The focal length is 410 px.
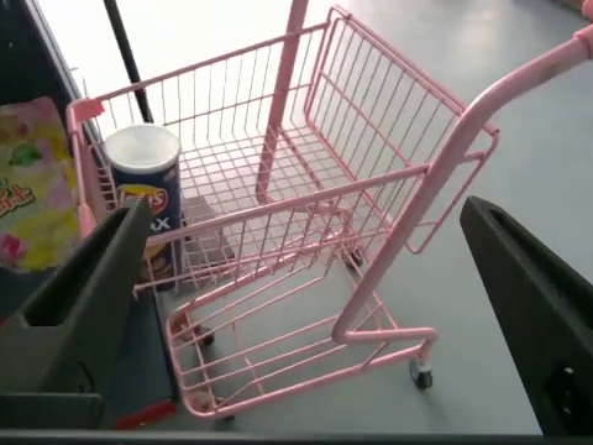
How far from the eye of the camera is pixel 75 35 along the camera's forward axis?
2034mm

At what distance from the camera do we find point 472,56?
227.5 centimetres

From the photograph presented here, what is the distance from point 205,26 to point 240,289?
1700mm

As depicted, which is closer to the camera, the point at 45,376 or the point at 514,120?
the point at 45,376

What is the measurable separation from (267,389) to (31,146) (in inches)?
30.74

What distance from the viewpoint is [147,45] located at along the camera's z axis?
6.835 feet

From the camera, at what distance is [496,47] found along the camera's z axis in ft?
7.664

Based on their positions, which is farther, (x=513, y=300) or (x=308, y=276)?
(x=308, y=276)

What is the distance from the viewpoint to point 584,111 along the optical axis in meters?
1.931

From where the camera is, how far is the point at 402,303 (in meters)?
1.259

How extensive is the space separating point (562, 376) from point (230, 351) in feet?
3.525

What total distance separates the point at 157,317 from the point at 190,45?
1633 mm

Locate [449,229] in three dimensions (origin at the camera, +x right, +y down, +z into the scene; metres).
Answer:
(0.524, 0.024, 1.439)

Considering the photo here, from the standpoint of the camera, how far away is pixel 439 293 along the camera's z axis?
1.288m

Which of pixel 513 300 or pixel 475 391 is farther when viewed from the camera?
pixel 475 391

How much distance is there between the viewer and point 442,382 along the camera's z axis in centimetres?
111.6

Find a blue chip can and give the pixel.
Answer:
[147, 193]

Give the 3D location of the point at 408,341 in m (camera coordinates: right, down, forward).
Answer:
(0.291, 0.314, 1.085)
